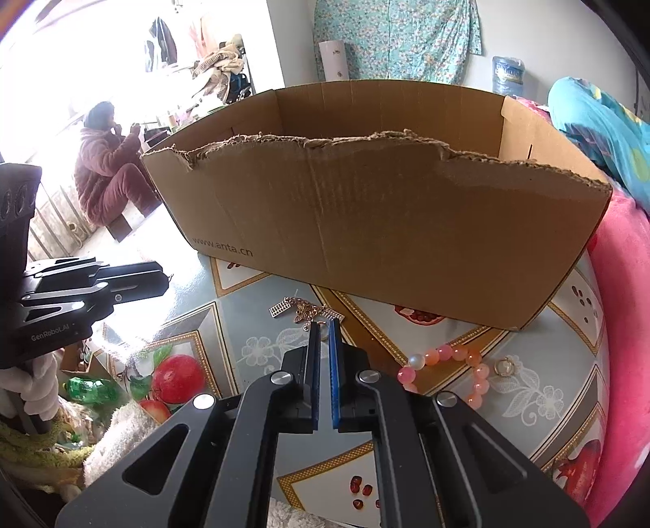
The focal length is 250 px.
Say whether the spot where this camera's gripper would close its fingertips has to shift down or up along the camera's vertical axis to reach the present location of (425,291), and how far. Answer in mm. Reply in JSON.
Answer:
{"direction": "up", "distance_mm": 23}

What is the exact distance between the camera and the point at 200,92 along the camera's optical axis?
4.786 feet

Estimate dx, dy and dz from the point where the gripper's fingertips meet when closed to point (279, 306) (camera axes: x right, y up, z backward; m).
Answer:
(-0.031, 0.009, -0.046)

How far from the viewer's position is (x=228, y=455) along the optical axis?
4.5 centimetres

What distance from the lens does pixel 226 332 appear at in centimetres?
16.7

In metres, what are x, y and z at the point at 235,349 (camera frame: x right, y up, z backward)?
(-0.059, -0.055, -0.156)

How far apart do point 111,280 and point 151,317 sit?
0.080 metres

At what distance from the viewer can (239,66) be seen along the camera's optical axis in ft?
4.826

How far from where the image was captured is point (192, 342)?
6.46 inches

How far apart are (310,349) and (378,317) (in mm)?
73

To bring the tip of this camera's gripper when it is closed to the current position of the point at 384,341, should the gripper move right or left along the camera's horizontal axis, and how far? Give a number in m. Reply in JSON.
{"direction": "right", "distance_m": 0.037}

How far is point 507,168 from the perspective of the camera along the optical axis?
0.067 metres

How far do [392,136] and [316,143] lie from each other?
32 mm

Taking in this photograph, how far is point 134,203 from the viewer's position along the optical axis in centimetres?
107.2

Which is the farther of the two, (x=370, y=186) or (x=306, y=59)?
(x=306, y=59)

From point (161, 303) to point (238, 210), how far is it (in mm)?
126

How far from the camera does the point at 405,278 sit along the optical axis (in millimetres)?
136

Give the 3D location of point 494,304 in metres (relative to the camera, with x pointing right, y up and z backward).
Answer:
(0.100, -0.021, -0.119)

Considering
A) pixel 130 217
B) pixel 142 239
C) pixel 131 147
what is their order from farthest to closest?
pixel 130 217
pixel 131 147
pixel 142 239

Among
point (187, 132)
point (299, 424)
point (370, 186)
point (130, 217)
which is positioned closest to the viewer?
point (299, 424)

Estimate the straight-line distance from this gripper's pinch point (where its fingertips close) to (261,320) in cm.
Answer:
6.0

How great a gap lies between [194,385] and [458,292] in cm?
17.6

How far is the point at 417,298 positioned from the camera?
0.145 metres

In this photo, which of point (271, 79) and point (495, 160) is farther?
point (271, 79)

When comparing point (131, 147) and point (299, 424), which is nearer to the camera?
point (299, 424)

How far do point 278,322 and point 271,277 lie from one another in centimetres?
4.3

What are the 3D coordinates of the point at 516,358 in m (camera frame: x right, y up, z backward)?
(0.124, -0.057, -0.116)
